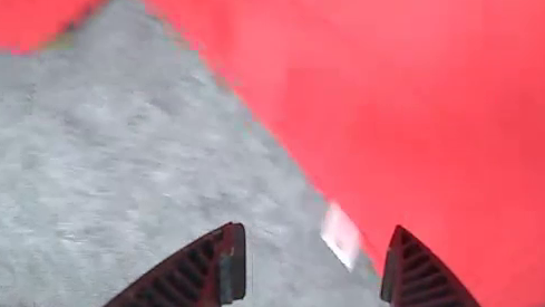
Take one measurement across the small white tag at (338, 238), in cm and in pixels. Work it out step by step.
Actual size: about 1.4 cm
Edge pixels: (328, 247), (355, 225)
Apparent size = sqrt((355 - 328)^2 + (247 - 225)^2) = 35 px
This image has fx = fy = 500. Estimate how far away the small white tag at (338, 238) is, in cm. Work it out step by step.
Depth = focal length * actual size / apparent size = 500 * 1.4 / 35 = 20.0 cm
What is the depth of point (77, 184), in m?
0.194
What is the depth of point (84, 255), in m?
0.211
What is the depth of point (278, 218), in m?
0.199
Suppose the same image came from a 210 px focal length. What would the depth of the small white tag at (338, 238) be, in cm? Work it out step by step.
Depth = focal length * actual size / apparent size = 210 * 1.4 / 35 = 8.4 cm
